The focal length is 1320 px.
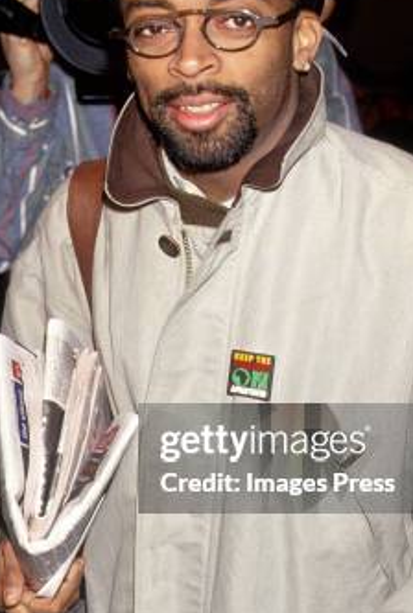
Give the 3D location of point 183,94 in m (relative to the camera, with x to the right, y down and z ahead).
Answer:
(-0.04, -0.34, 2.09)

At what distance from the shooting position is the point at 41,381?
6.54ft

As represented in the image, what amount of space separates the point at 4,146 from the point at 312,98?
1.14 metres

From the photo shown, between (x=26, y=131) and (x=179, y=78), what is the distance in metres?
1.05

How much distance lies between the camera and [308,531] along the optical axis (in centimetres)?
196

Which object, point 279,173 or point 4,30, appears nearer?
point 279,173

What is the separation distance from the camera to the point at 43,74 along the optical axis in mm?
3073

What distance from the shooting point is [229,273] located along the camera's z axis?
6.55 feet

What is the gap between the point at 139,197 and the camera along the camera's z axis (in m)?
2.09

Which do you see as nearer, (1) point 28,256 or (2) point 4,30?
(1) point 28,256

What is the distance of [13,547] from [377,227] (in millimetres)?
719

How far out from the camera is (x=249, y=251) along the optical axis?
2.02 m

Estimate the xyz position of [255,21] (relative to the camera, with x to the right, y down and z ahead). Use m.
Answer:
(0.08, -0.46, 2.09)

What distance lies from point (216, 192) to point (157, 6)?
31 centimetres

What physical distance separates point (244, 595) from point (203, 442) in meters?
0.23

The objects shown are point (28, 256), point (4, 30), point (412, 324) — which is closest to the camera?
point (412, 324)

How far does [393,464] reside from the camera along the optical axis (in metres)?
2.00

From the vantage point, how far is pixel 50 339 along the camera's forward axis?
2009mm

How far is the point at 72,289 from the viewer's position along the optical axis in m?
2.25

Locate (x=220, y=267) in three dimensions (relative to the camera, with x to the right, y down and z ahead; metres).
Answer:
(0.02, -0.06, 1.99)

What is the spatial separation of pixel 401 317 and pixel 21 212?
1.34m

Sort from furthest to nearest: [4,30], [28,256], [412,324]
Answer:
[4,30]
[28,256]
[412,324]
